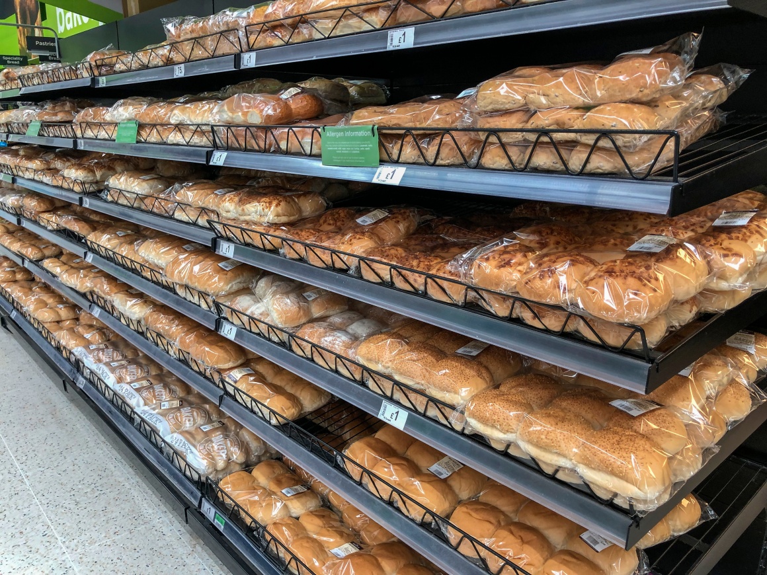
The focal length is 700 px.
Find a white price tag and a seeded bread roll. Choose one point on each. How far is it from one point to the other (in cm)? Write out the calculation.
White price tag: at (634, 406), depth ≈ 88.3 cm
Seeded bread roll: at (623, 464), depth ≈ 79.0 cm
Offset across the image ≈ 6.7 cm
Depth offset = 88.3 - 79.0 = 9.3 cm
Distance = sqrt(offset across the image^2 + depth offset^2) = sqrt(6.7^2 + 9.3^2) = 11.5 cm
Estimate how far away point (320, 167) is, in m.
1.072
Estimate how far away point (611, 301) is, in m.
0.768
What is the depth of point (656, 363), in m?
0.737
